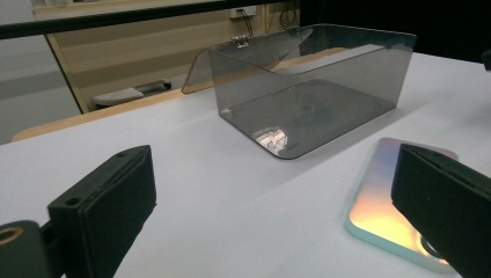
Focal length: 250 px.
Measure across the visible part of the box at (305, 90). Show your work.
Real span ≈ 25.4 cm
Edges: (217, 105), (405, 75)
Apparent span = √((405 − 217)² + (105 − 75)²) = 190 px
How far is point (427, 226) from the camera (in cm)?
7.5
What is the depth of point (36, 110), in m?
1.14
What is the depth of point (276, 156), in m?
0.28
